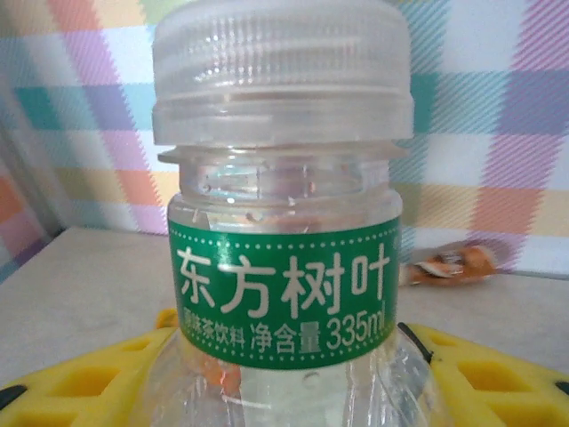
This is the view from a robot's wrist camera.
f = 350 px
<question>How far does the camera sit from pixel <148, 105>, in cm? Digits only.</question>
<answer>62.9</answer>
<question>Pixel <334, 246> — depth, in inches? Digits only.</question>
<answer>2.9</answer>
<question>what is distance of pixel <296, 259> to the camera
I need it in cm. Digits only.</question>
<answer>7.3</answer>
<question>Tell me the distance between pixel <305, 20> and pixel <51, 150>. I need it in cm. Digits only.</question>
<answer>85.7</answer>
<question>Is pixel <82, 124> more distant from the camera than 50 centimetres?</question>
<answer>yes</answer>
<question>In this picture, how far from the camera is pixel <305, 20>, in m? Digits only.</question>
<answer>0.074</answer>
